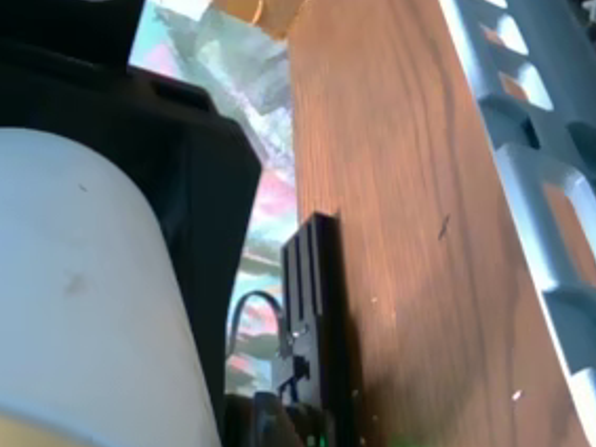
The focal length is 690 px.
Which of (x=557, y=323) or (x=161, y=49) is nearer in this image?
(x=557, y=323)

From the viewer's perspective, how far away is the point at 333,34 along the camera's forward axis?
2.381 feet

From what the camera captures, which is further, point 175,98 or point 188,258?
point 175,98

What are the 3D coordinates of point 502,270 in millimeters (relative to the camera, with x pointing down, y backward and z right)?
(26, -398, 113)

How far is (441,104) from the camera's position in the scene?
504mm

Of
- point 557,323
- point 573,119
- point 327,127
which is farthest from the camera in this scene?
point 327,127

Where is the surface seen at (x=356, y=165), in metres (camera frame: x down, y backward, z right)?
(-0.049, -0.589, 0.048)

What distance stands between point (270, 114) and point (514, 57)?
25.53 inches

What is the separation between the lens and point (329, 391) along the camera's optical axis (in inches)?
19.36

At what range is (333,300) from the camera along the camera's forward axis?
1.789 ft

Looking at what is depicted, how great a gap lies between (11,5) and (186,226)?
0.059 metres

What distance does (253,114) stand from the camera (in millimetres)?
964

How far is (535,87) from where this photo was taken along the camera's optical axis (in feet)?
1.040

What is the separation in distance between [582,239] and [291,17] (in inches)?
25.06

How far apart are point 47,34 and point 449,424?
1.087 feet

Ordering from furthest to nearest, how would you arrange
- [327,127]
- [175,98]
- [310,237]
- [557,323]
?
[327,127]
[310,237]
[557,323]
[175,98]

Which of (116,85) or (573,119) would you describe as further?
(573,119)

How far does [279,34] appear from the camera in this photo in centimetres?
86.7

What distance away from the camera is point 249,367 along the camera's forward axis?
56.1cm

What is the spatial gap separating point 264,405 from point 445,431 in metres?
0.339

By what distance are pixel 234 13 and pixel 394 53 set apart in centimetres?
31.7

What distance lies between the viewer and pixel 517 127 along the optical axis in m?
0.291

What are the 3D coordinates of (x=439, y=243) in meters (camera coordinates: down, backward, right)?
(0.013, -0.459, 0.090)
